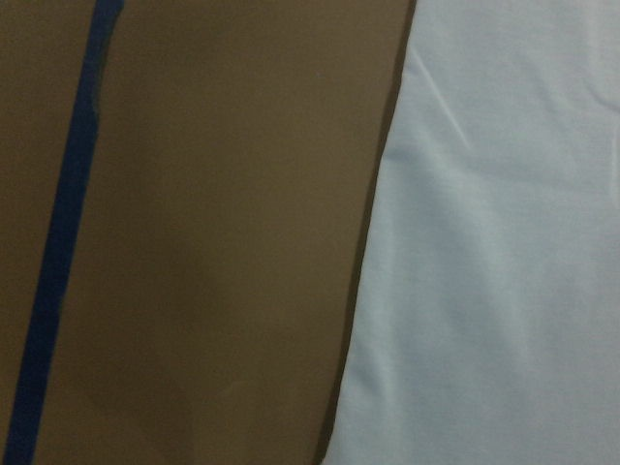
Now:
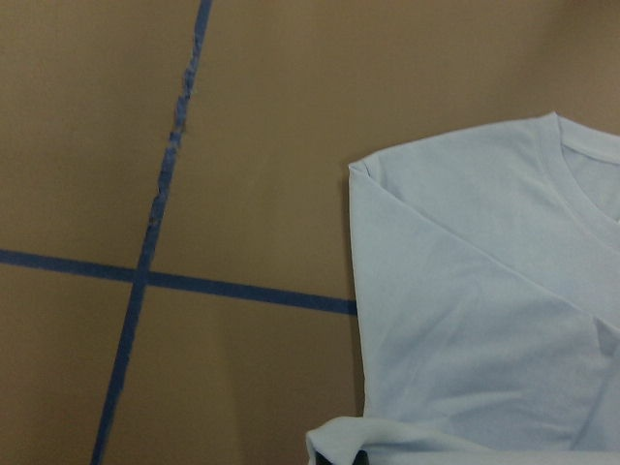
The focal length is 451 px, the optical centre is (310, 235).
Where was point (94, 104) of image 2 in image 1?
out of view
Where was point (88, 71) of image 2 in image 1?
out of view
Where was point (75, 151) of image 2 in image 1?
out of view
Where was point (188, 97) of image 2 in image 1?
out of view
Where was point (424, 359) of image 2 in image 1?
out of view
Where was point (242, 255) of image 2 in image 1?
out of view
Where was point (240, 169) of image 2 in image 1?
out of view
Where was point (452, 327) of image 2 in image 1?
out of view
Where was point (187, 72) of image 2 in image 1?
out of view
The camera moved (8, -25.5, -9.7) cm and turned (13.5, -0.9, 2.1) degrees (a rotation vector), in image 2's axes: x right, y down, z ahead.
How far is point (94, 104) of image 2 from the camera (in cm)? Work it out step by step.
Match in image 1: out of view, so can't triangulate
Depth ≈ 35.8 cm
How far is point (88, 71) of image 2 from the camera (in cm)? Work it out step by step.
Match in image 1: out of view, so can't triangulate
Depth ≈ 36.6 cm
